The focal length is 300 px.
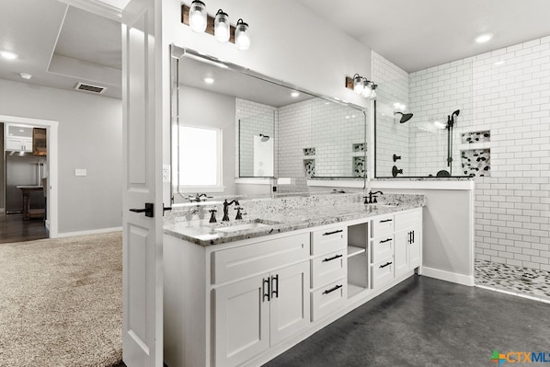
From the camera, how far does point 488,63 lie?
4.07 m

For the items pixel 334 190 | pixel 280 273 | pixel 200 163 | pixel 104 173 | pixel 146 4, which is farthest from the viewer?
pixel 104 173

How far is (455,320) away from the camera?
2.37 meters

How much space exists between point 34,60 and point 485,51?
6125 millimetres

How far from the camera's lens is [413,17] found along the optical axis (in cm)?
326

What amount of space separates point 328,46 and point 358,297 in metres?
2.68

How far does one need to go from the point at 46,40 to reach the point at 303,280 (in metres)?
3.93

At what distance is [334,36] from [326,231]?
2.47 m

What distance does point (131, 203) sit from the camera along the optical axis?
5.30ft

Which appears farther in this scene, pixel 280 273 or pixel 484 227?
pixel 484 227

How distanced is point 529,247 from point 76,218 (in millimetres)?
6975

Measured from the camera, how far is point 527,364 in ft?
5.96

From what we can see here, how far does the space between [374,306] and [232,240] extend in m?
1.72

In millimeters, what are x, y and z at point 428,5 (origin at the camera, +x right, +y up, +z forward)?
(1589, 1842, 3054)

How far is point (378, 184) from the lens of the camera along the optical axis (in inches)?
153

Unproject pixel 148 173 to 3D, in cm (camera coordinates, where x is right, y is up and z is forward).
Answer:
(-61, 5, 143)

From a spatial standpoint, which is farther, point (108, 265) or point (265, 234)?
point (108, 265)

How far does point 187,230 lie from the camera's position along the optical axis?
67.8 inches

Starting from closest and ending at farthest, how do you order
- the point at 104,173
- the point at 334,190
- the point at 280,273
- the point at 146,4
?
the point at 146,4 → the point at 280,273 → the point at 334,190 → the point at 104,173

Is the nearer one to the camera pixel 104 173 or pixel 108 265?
pixel 108 265

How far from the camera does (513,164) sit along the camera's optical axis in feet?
12.7

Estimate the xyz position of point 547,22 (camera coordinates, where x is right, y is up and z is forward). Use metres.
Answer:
(3.08, 1.82, 3.33)

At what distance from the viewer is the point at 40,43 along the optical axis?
348cm
